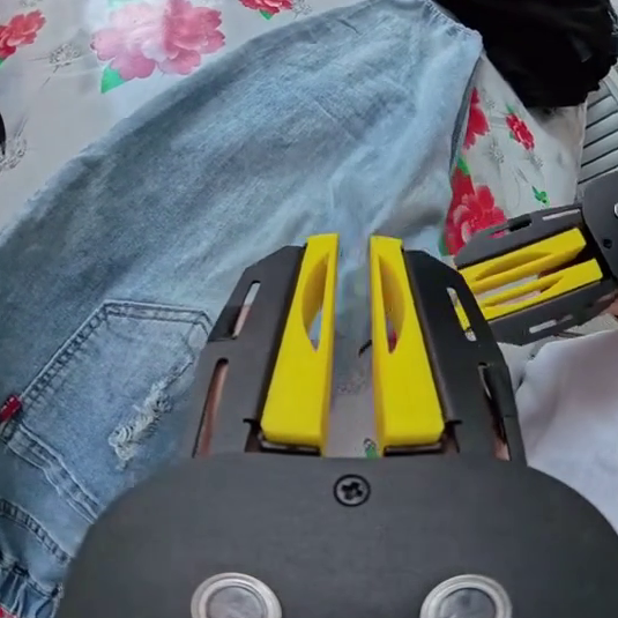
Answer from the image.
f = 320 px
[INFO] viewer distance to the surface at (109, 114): 207 millimetres
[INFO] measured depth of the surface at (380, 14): 331 millimetres
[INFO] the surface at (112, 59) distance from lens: 208 millimetres
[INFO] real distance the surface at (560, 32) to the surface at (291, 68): 544 millimetres
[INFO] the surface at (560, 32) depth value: 324 millimetres
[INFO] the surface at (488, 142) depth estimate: 388 millimetres
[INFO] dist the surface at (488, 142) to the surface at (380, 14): 256 millimetres
